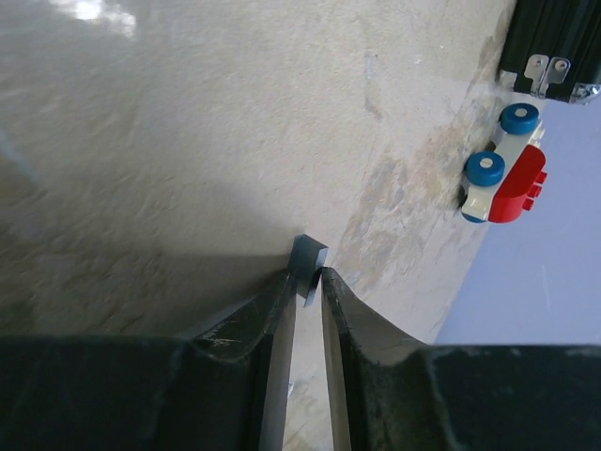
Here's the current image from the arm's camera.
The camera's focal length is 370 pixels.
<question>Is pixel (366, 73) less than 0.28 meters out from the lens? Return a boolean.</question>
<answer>True</answer>
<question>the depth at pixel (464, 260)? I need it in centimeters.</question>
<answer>The camera is 45.9 centimeters from pixel (464, 260).</answer>
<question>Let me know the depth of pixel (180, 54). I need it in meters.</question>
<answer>Roughly 0.080 meters from the viewpoint.</answer>
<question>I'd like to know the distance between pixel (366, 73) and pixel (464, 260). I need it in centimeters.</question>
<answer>Around 37.8 centimeters, point to point.</answer>
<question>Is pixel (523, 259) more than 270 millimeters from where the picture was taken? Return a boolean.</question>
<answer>True</answer>
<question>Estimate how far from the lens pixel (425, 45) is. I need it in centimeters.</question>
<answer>That's 16.1 centimeters.</answer>
